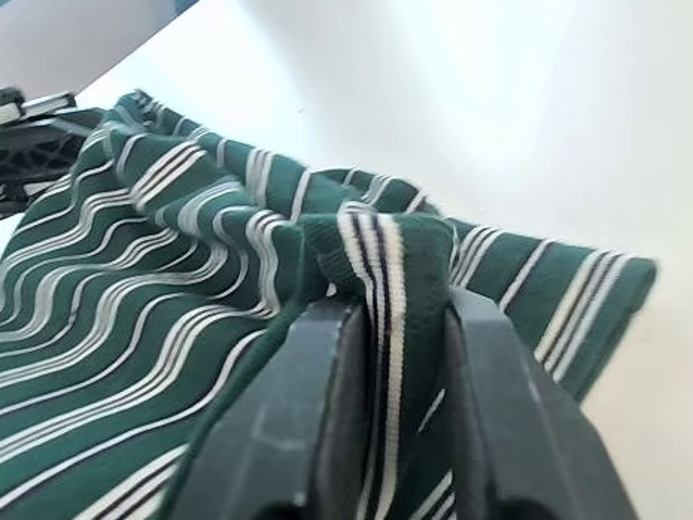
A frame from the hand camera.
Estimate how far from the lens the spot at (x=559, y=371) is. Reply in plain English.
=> The depth is 0.094 meters.
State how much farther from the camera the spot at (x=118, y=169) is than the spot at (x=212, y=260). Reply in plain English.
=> The spot at (x=118, y=169) sits 0.055 meters further back.
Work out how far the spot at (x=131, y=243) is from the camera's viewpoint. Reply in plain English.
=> It's about 0.217 meters away.
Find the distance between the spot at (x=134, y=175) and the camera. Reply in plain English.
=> It's 0.225 meters away.
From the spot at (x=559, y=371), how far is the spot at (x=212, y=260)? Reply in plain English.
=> About 0.134 meters apart.
